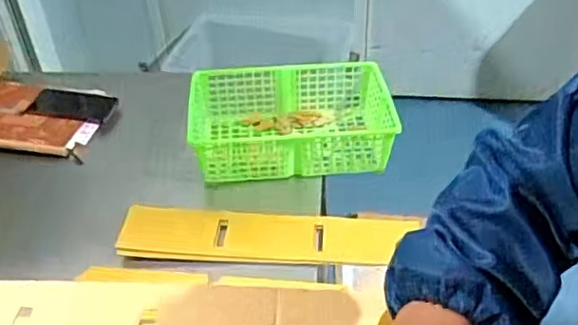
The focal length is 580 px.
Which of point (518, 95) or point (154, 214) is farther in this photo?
point (518, 95)

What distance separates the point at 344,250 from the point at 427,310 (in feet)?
1.486

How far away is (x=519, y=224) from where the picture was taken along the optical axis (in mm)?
383

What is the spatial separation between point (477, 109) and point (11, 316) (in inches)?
73.49

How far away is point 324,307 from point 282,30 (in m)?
1.712

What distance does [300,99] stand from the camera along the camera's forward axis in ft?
3.552

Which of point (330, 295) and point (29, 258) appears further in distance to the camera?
point (29, 258)

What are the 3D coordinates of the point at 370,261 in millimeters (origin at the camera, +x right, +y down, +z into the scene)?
(114, 137, 822)

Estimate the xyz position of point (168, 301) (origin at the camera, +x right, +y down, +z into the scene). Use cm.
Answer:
(-13.5, 15.5, 66.8)

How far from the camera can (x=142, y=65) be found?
86.42 inches

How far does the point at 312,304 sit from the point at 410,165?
1.575m

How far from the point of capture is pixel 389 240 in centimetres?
84.0

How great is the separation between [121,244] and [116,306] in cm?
18.1

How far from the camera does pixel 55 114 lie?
3.474 feet

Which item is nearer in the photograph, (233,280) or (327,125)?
(233,280)

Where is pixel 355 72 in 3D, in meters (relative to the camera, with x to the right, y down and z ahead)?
(0.121, -0.163, 1.050)

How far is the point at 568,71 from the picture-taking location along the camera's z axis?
2256 millimetres

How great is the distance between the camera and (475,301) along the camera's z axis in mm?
361

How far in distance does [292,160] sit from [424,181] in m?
1.353

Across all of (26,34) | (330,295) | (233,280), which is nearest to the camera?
(330,295)

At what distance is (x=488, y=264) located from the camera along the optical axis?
0.367 meters

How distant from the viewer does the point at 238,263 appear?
2.689 feet

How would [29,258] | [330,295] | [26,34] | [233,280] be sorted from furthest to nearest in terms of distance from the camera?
[26,34], [29,258], [233,280], [330,295]
